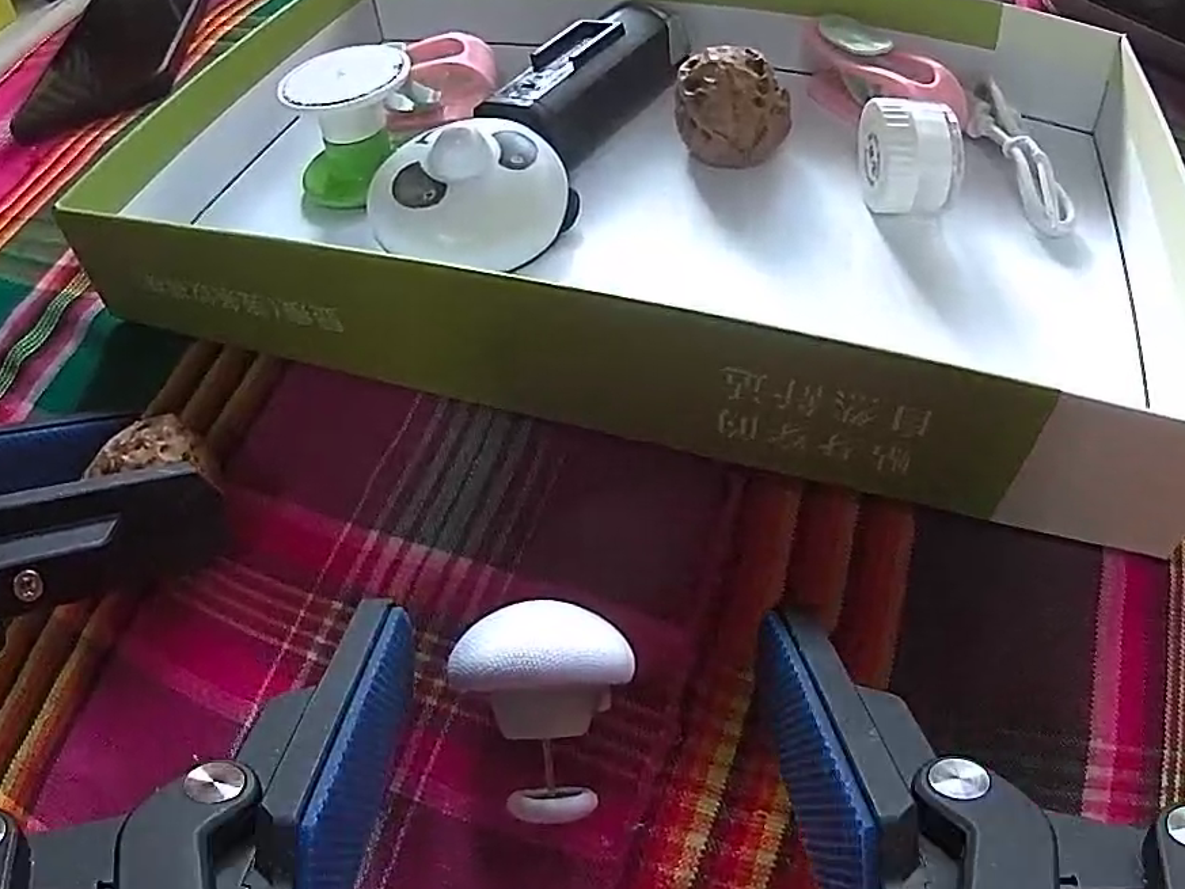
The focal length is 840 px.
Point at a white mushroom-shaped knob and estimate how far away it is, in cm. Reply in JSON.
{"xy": [539, 677], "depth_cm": 10.4}
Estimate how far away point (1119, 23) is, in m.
0.23
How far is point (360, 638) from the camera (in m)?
0.10
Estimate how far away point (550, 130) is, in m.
0.19
